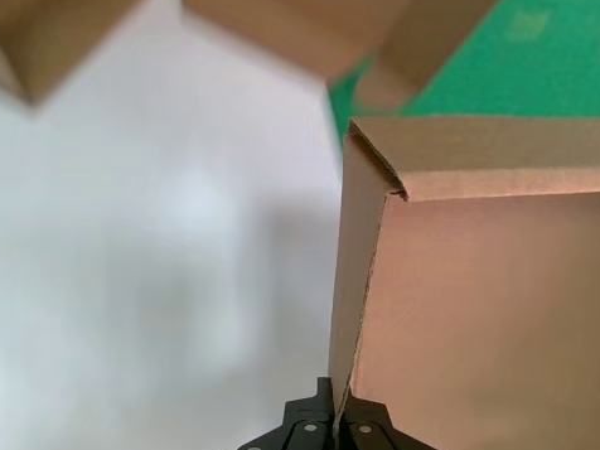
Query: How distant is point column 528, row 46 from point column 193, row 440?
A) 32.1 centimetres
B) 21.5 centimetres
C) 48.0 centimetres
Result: C) 48.0 centimetres
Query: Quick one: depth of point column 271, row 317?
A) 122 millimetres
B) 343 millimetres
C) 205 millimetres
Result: B) 343 millimetres
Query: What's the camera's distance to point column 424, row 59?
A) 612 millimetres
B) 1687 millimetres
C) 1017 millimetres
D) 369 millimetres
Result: D) 369 millimetres
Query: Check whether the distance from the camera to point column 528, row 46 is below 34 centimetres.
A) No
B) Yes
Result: A) No
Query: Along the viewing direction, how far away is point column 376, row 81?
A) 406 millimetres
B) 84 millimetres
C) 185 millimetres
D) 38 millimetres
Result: A) 406 millimetres
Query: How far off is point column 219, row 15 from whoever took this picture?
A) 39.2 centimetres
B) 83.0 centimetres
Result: A) 39.2 centimetres
